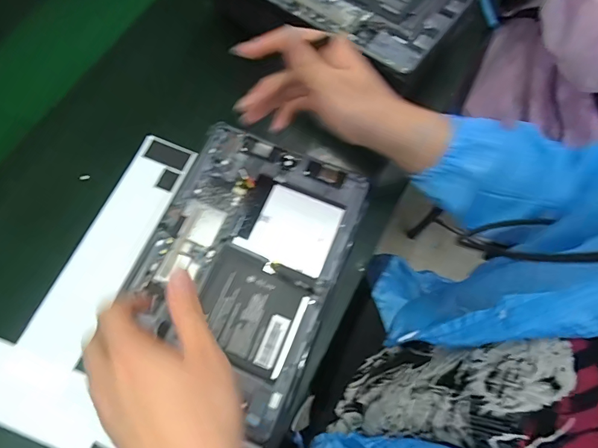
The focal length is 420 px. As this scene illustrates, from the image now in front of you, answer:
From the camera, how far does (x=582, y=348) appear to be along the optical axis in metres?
0.217

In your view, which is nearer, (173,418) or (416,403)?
(173,418)

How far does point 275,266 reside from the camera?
14.89 inches

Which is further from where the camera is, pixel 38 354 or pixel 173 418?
pixel 38 354

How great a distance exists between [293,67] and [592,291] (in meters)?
0.243

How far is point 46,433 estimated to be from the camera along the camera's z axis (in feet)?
1.079

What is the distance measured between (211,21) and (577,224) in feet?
1.418

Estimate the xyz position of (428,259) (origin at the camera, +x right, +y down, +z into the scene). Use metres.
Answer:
(0.361, 0.100, 1.210)

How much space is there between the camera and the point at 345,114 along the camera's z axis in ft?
1.148

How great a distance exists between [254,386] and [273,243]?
0.410 feet

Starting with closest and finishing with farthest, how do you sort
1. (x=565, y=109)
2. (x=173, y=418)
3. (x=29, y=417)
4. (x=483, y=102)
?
(x=173, y=418) → (x=29, y=417) → (x=565, y=109) → (x=483, y=102)

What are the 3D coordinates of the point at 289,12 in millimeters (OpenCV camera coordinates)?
(-10, -216, 426)

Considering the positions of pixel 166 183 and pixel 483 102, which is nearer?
pixel 166 183

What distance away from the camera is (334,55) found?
1.106 feet

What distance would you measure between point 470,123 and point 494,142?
0.032 metres

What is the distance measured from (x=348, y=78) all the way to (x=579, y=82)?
0.320 meters

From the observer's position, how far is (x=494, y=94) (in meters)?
0.710

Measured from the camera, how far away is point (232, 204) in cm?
40.2

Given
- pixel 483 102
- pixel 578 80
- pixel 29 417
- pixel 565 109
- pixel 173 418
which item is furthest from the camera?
pixel 483 102

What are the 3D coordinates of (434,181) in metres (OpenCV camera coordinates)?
(0.123, -0.039, 0.397)

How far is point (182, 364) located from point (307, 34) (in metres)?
0.262

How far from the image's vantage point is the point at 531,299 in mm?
239

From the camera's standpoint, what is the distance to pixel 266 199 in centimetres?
40.7
